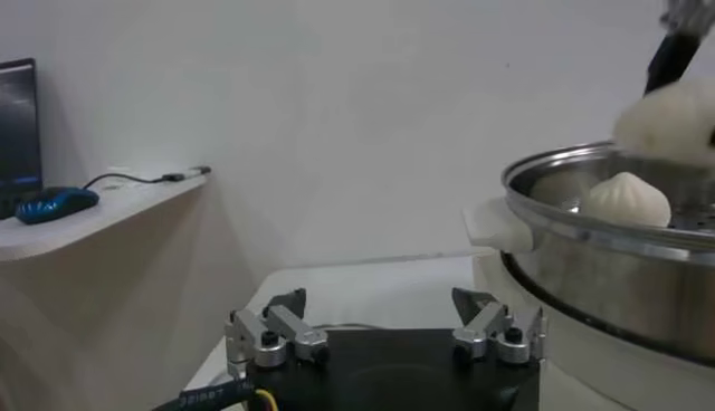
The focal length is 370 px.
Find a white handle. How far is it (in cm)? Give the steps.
Pixel: (497, 230)
Endpoints: (468, 236), (522, 221)
Size in pixels = √((522 − 468)² + (236 − 221)²) = 56 px
Real size ≈ 4.2 cm
Depth = focal length × real size ÷ size in pixels = 370 × 4.2 ÷ 56 = 27.8 cm
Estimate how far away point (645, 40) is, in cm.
53.8
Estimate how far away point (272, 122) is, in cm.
66.3
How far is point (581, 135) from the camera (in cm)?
59.1
